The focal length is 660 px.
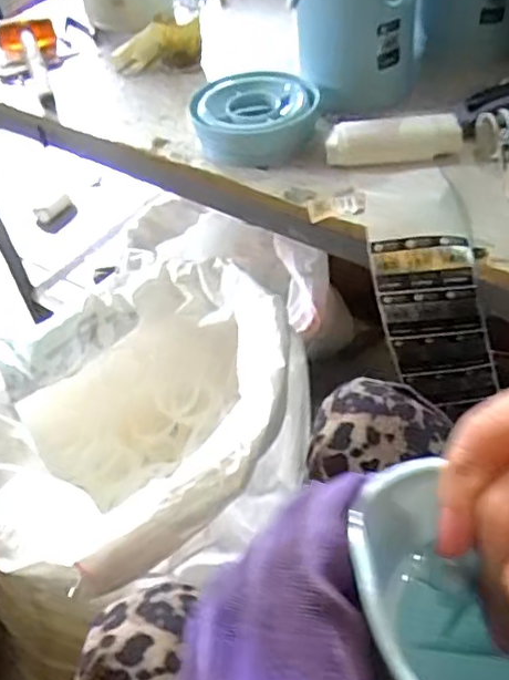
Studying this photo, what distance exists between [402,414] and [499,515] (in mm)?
371

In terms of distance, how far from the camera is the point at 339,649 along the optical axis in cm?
14.3

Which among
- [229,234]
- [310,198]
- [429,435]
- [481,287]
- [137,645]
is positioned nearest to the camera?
[137,645]

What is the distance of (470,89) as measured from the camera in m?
0.922

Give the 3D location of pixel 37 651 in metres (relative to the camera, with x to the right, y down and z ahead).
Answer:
(-0.260, 0.373, 0.795)

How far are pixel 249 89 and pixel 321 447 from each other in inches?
18.99

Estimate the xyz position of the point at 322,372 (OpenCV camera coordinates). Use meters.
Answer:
(0.135, 0.064, 1.297)

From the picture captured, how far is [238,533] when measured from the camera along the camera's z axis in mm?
607

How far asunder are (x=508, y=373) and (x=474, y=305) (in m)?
0.581

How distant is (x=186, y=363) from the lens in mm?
805

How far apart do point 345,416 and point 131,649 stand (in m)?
0.234

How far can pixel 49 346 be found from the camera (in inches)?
28.63

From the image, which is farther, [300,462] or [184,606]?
[300,462]

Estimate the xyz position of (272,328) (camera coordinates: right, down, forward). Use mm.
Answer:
(20, -13, 708)

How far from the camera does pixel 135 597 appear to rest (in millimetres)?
495

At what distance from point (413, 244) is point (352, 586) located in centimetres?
52.9

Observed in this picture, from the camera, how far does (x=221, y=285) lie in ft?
2.515

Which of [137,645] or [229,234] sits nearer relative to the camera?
[137,645]

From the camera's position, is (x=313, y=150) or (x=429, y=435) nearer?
(x=429, y=435)

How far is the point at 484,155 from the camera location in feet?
2.420

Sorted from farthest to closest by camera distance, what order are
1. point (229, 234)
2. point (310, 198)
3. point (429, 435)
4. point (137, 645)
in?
point (229, 234)
point (310, 198)
point (429, 435)
point (137, 645)

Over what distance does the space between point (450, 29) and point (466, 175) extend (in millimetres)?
435

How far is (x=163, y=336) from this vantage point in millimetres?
787
